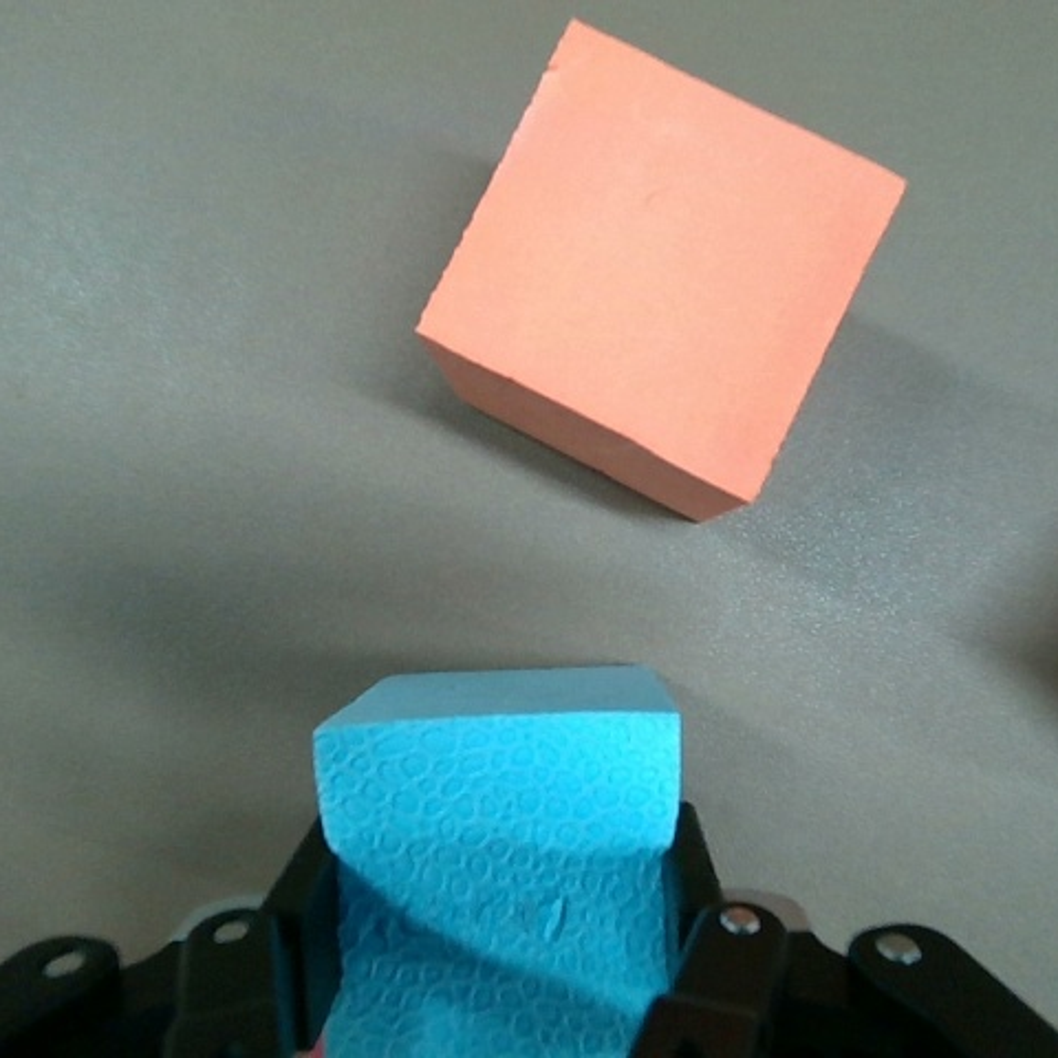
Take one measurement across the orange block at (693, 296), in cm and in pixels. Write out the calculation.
Physical span ≈ 6.0 cm
Edge pixels: (486, 192), (821, 360)
Span in the image = √((821 - 486)² + (360 - 192)²) = 375 px
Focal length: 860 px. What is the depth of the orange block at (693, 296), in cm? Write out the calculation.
Depth = focal length · physical span / span in the image = 860 · 6.0 / 375 = 13.8 cm
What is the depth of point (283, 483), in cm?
19.6
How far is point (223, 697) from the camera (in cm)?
19.4
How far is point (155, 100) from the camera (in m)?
0.199
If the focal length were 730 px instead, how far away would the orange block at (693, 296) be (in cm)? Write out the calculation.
Depth = focal length · physical span / span in the image = 730 · 6.0 / 375 = 11.7 cm
